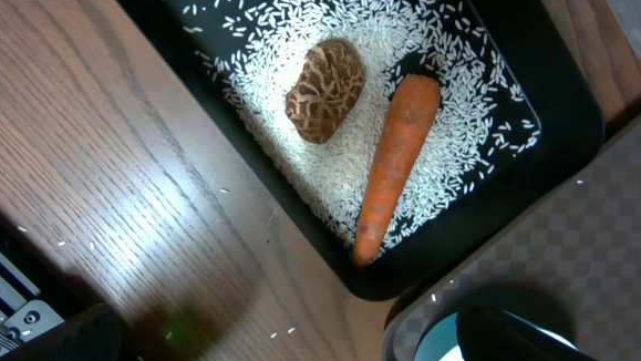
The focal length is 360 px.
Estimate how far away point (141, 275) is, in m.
0.276
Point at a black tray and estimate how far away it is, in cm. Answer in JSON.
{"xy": [431, 253], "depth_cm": 25.9}
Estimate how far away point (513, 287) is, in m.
0.281
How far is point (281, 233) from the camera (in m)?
0.269
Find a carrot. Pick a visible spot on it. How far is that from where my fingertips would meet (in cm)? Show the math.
Where the fingertips would meet: at (286, 322), depth: about 9.5 cm
Carrot: at (415, 100), depth: about 22.1 cm
Forward = object depth - fingertip depth = 22.1 - 9.5 = 12.6 cm
Right of the fingertips: about 7.8 cm
Down from the fingertips: about -9.2 cm
Straight-line distance = sqrt(forward^2 + right^2 + down^2) = sqrt(12.6^2 + 7.8^2 + (-9.2)^2) = 17.4 cm
